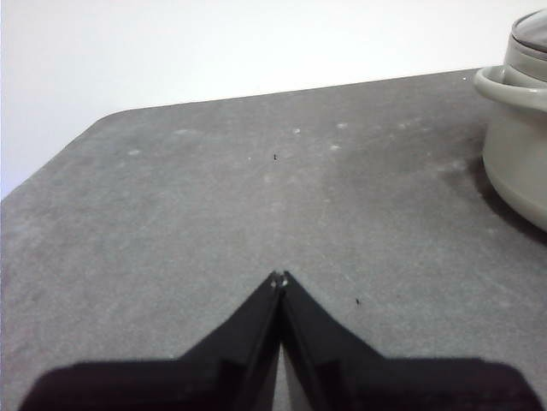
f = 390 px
Along the camera's viewing axis, pixel x=302, y=288 is 11.5 cm out.
The z-distance from the camera to pixel x=130, y=313 is 29.5 cm.
The camera's distance to pixel x=407, y=253 comes out to 30.9 cm.
The range from the camera to pixel x=197, y=347 is 8.4 cm.
